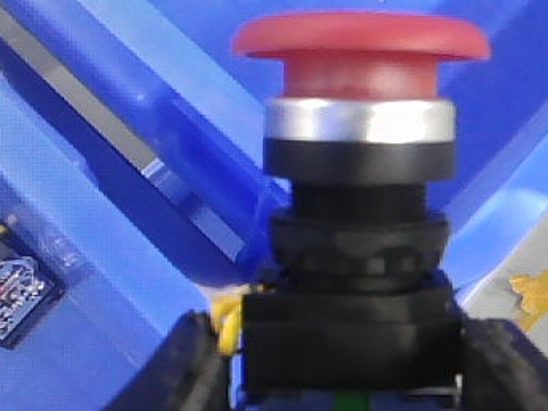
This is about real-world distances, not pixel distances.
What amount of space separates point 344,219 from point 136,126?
165 millimetres

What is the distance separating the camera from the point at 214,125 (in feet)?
0.74

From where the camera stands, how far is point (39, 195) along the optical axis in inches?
8.54

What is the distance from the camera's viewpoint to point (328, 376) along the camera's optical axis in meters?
0.11

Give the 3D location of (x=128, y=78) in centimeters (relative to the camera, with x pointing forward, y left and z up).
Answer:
(24.8, 4.5, 3.9)

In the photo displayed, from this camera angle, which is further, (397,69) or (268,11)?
(268,11)

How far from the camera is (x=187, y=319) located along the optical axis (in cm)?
11.9

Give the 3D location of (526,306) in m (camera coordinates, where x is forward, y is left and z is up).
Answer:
(1.216, -0.401, -0.161)

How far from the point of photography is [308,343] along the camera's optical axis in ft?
0.36

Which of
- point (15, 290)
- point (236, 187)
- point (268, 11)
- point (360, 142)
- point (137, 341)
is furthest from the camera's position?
point (268, 11)

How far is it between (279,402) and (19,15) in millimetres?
202

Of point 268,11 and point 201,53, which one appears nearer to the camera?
point 201,53

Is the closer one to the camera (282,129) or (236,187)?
(282,129)

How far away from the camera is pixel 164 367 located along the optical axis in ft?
0.34

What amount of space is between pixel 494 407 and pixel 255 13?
352 mm

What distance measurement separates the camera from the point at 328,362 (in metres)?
0.11

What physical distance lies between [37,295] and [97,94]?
10.5 cm

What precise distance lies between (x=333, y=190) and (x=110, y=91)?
0.530 feet

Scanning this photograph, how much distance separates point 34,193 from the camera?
0.22 m

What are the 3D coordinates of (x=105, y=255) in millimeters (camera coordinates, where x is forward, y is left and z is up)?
(214, 45, -13)

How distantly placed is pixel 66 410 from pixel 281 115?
27.4cm

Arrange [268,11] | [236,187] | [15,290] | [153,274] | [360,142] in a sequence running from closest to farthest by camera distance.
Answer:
[360,142] < [153,274] < [236,187] < [15,290] < [268,11]

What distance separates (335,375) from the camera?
0.11 metres
